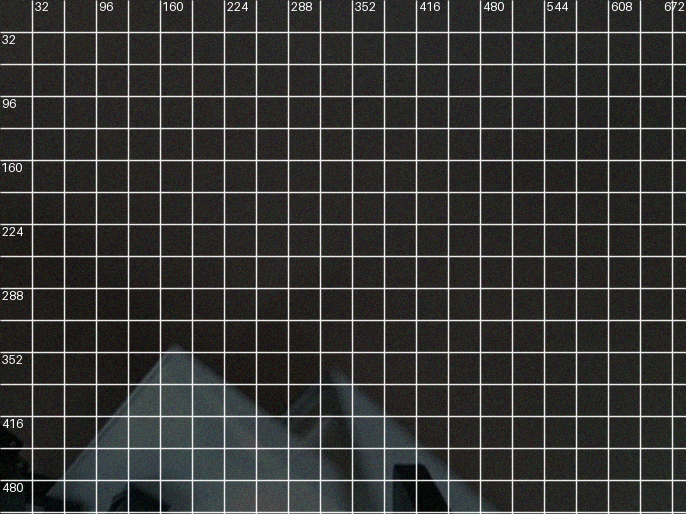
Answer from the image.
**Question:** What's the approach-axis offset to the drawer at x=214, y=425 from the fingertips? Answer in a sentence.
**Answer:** For the fingertips to be even with the drawer at x=214, y=425, the arm must advance 0.235 metres.

